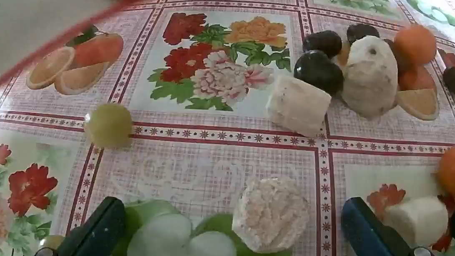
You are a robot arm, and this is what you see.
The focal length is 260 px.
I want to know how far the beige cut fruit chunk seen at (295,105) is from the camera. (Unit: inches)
4.5 inches
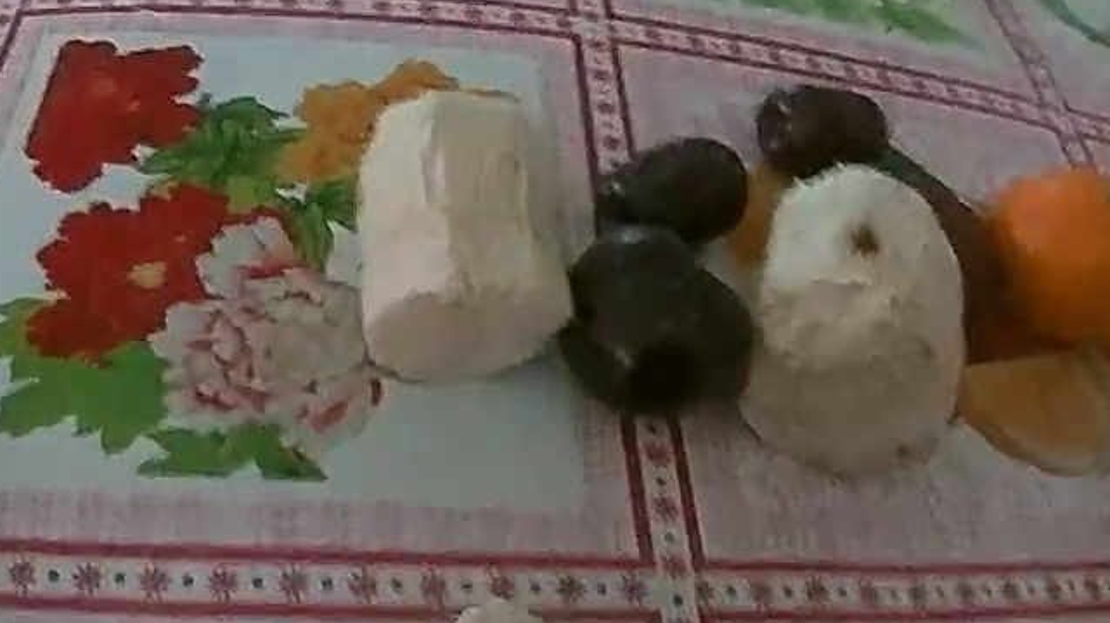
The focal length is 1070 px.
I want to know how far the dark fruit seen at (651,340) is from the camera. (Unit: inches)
5.7 inches
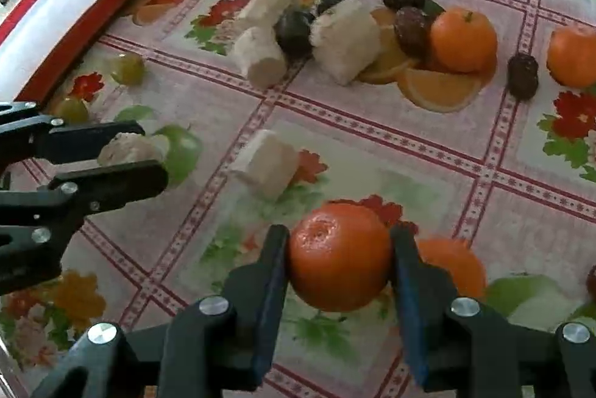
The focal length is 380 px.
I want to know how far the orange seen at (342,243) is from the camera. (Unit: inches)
3.9 inches
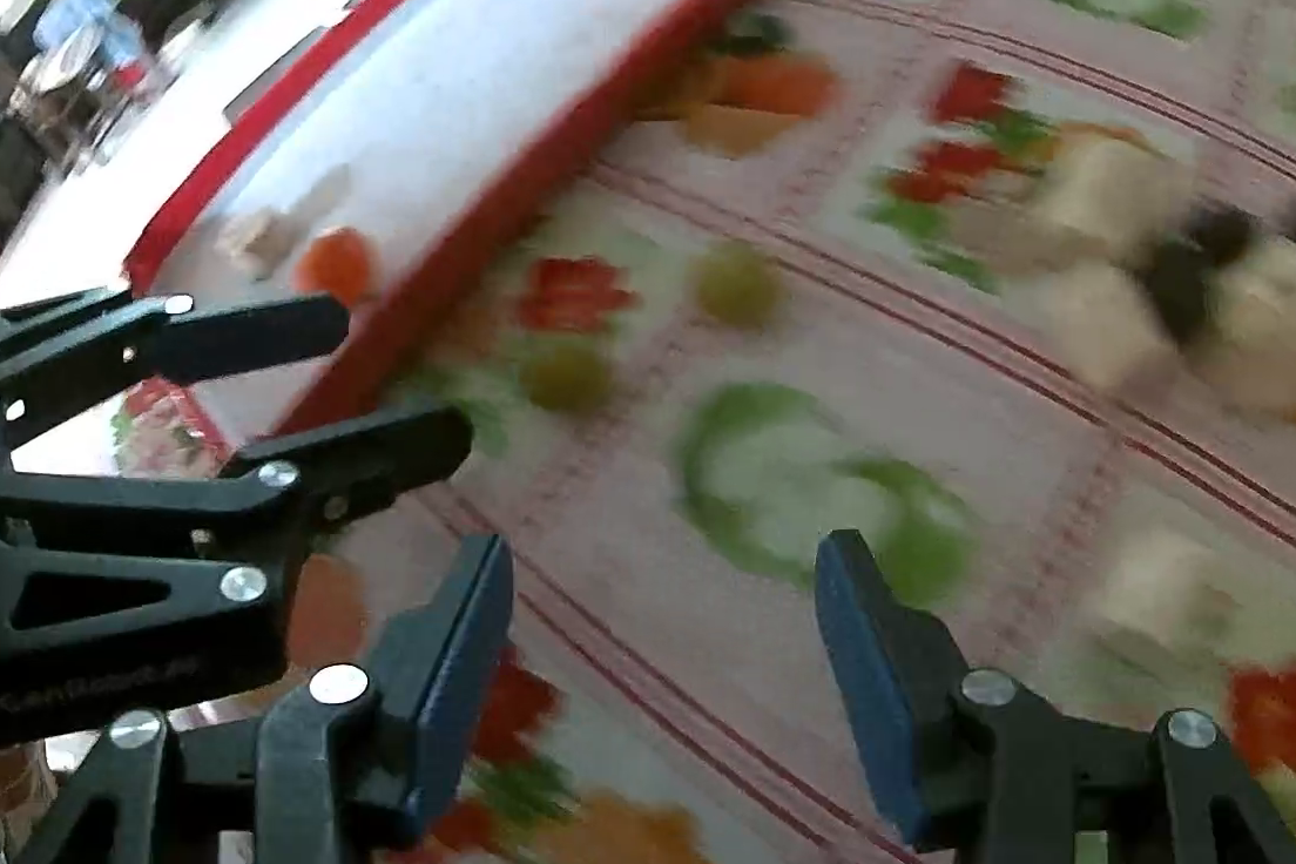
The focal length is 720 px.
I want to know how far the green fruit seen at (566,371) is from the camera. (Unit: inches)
8.1 inches
